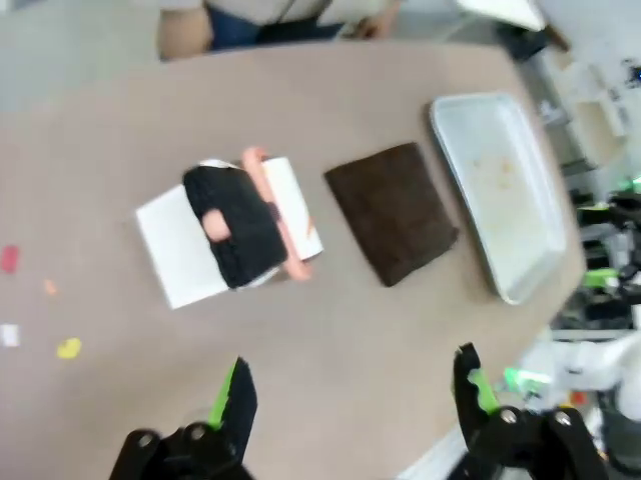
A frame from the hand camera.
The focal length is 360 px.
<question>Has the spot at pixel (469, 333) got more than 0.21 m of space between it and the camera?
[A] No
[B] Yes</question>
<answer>B</answer>
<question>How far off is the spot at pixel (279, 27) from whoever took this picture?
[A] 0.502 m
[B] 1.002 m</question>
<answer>A</answer>
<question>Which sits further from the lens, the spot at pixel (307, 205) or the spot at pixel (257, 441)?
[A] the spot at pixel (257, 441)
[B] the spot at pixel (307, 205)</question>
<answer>B</answer>
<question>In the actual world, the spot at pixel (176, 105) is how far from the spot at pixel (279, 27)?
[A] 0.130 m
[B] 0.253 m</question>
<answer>B</answer>
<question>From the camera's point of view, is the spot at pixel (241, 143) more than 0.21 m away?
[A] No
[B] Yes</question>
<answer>B</answer>
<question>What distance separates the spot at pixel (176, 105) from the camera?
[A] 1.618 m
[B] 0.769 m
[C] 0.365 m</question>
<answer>C</answer>
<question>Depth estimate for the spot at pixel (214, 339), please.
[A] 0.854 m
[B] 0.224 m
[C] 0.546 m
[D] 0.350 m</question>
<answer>D</answer>
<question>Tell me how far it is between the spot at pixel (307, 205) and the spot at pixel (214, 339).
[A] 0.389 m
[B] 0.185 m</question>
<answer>B</answer>
